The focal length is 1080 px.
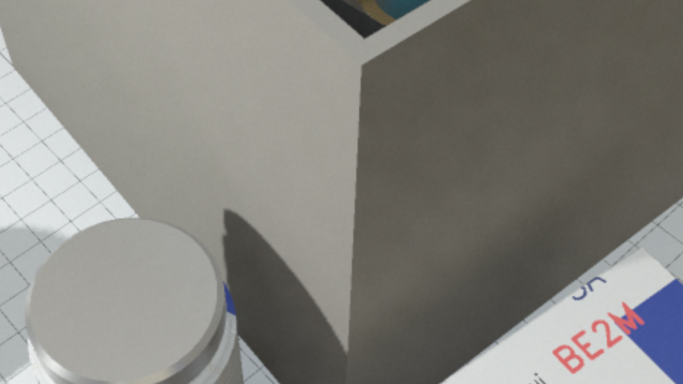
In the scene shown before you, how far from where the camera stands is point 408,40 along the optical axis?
0.803 ft

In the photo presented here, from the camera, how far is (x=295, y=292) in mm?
358

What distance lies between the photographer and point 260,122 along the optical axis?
0.999 feet

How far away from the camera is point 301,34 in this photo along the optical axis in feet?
0.835

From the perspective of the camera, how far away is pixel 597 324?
0.353 metres

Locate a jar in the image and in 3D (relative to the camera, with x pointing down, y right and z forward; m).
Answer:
[141,367], at (0.051, -0.058, 0.315)

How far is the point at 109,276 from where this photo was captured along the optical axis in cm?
33.3

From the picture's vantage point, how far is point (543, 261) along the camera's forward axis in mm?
419

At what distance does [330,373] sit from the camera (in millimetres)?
373

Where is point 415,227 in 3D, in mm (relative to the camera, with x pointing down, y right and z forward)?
(10, 22, 317)

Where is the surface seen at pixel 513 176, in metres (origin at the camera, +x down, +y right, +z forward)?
(-0.005, 0.054, 0.342)
